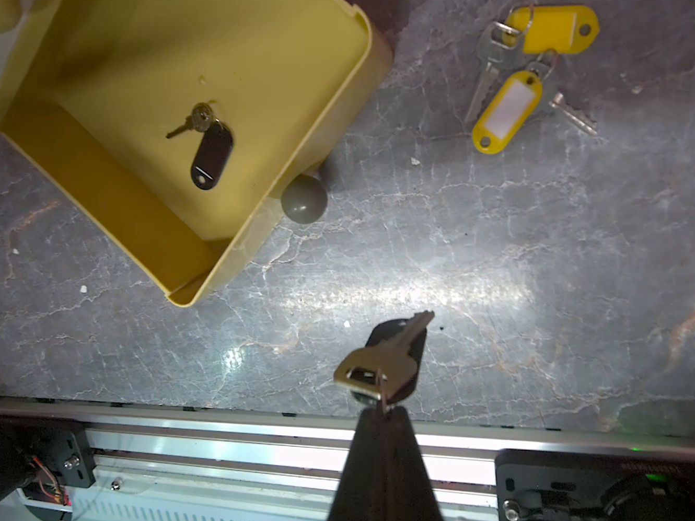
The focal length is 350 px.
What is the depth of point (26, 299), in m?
0.346
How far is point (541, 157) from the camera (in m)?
0.213
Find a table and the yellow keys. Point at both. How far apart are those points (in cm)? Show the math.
Table: pixel (647, 248), depth ≈ 21.1 cm
Yellow keys: pixel (528, 79), depth ≈ 20.2 cm
Gap across the image ≈ 11.8 cm
Depth gap = 21.1 - 20.2 = 0.9 cm
Distance = sqrt(gap across the image^2 + depth gap^2) = sqrt(11.8^2 + 0.9^2) = 11.8 cm
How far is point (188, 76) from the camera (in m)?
0.248
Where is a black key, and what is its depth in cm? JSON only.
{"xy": [384, 361], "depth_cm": 10.5}
